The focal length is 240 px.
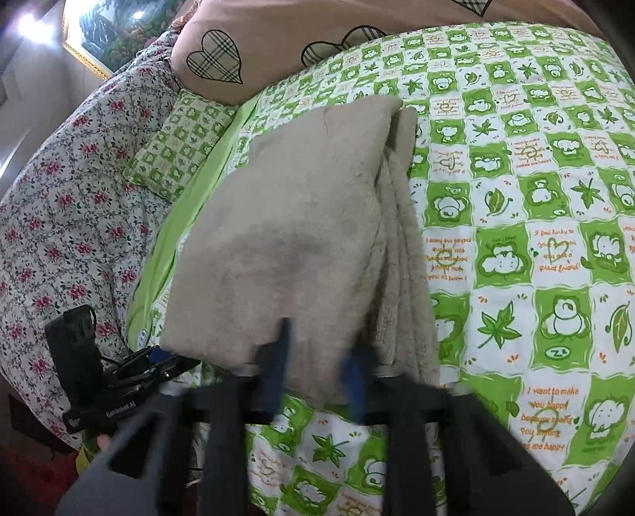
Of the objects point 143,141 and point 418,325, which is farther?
point 143,141

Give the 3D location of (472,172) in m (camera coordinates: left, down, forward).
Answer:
(-0.129, -0.075, 0.162)

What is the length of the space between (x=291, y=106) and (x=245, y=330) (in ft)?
1.332

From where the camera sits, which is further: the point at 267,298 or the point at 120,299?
the point at 120,299

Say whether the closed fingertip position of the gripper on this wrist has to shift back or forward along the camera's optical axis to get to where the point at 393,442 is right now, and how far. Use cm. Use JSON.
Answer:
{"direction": "back", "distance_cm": 8.1}

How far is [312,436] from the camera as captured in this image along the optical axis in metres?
0.136

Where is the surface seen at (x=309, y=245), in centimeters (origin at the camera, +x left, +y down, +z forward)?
(0.3, -1.0, 14.4)

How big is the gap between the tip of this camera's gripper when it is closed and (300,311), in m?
0.014

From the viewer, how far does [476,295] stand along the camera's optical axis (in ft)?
0.403

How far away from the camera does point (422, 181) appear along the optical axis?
0.184m

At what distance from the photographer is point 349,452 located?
0.392ft

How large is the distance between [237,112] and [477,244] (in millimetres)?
721

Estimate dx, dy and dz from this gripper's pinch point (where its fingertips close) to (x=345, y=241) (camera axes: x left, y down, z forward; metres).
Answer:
(-0.016, -0.048, 0.004)

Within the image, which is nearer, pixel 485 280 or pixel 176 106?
pixel 485 280

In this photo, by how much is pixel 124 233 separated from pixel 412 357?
710 mm

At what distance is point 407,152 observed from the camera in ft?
0.635

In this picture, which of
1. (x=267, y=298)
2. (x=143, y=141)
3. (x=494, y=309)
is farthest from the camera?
(x=143, y=141)

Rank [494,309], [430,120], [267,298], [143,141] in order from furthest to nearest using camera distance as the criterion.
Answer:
[143,141], [430,120], [267,298], [494,309]

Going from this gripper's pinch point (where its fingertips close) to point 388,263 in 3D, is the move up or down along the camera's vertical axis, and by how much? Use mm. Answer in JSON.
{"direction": "up", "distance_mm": 36}

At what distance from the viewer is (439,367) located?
4.66 inches

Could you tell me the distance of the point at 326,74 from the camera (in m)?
0.371

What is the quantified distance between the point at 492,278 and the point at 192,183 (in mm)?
666

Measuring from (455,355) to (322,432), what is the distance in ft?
0.321

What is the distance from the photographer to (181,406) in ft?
0.198

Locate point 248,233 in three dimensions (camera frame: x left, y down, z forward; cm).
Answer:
(4.8, -2.1, 17.2)

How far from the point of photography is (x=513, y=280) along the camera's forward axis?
0.354ft

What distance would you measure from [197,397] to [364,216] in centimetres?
11.9
